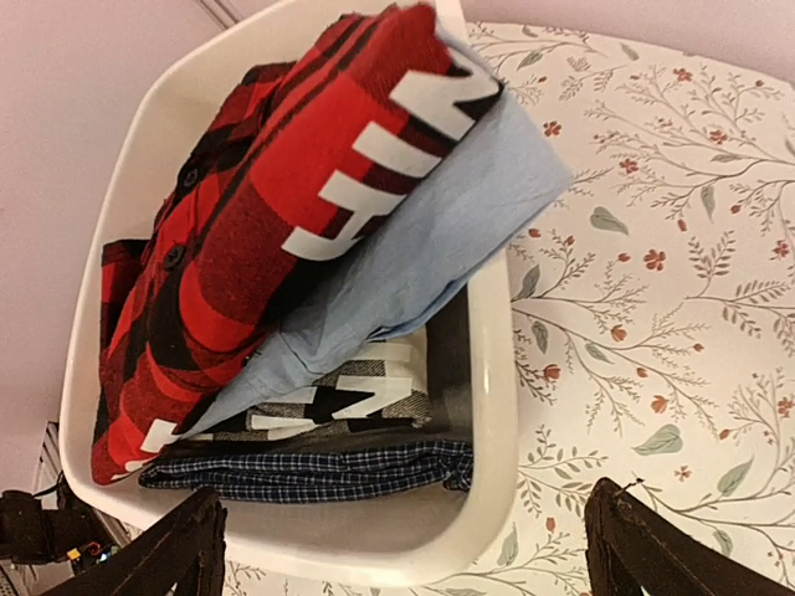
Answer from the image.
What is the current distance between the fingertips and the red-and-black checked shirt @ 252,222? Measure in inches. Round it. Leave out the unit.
3
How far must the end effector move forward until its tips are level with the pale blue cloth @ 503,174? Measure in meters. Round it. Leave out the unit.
0.05
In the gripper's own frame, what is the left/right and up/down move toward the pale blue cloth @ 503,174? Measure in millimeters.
right 28; up 70
